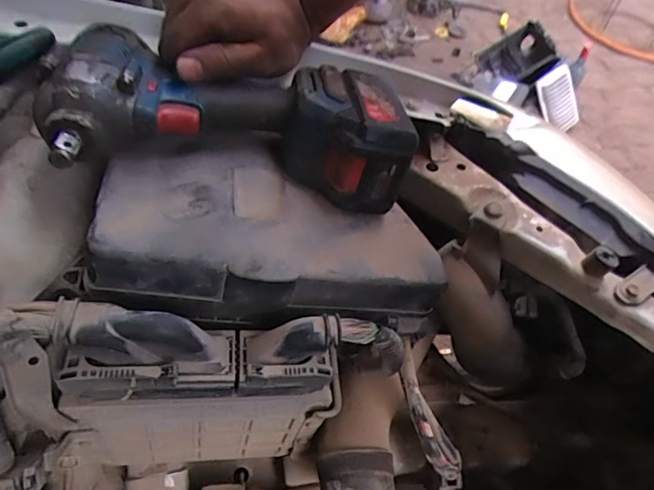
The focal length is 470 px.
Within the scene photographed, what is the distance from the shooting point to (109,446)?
379mm

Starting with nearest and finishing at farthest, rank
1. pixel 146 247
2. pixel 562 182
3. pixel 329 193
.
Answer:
1. pixel 146 247
2. pixel 329 193
3. pixel 562 182

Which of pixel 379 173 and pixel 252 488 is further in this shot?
pixel 252 488

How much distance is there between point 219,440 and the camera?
0.400 metres

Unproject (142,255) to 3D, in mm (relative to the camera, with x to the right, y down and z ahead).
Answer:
(-109, 6, 279)

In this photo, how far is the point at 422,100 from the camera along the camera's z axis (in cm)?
45.9

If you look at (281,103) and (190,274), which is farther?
(281,103)

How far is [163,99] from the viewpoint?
0.315 metres

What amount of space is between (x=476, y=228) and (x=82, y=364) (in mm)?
336

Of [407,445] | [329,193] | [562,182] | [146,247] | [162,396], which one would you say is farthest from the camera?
[407,445]

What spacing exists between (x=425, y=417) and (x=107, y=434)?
9.73 inches

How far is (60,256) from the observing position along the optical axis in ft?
1.062

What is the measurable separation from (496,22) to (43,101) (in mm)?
2503

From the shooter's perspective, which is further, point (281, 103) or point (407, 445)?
point (407, 445)

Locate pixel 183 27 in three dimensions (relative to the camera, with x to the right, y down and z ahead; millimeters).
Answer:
(-97, -148, 320)

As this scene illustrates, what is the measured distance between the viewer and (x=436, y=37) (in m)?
2.128

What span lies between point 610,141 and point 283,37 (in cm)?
184.8

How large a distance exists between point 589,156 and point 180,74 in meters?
0.413

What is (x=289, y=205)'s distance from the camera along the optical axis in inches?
13.78

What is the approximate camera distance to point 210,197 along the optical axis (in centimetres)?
32.5

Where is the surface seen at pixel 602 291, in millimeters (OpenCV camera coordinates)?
(237, 40, 407)

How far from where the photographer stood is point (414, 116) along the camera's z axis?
0.446 metres

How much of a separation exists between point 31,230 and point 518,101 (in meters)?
1.712
